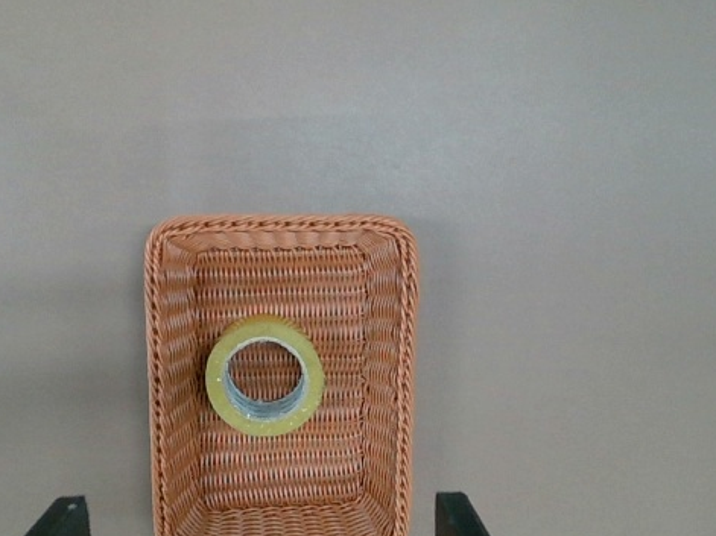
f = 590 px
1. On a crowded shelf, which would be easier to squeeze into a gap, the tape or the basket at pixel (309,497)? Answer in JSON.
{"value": "the tape"}
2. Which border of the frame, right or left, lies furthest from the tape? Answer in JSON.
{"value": "right"}
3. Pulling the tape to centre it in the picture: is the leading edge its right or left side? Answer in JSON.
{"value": "right"}
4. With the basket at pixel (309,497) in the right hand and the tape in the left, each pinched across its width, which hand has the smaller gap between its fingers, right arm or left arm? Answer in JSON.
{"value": "left arm"}
